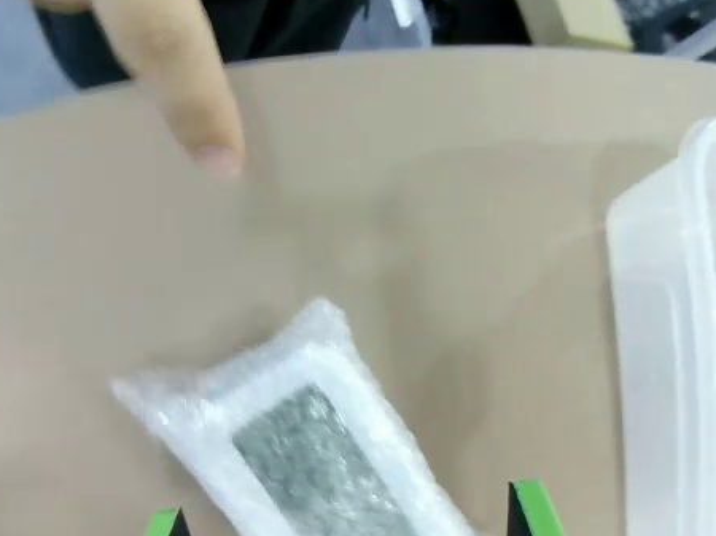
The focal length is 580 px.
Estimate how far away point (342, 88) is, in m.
0.275
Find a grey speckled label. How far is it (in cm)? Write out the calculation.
Position in the image: (326, 487)
Edges: (299, 535), (382, 480)
Size in the image = √((382 - 299)² + (535 - 480)²) = 100 px
Actual size ≈ 3.9 cm
Distance = focal length · actual size / size in the image = 580 · 3.9 / 100 = 22.6 cm
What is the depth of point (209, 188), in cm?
26.5
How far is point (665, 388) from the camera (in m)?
0.249
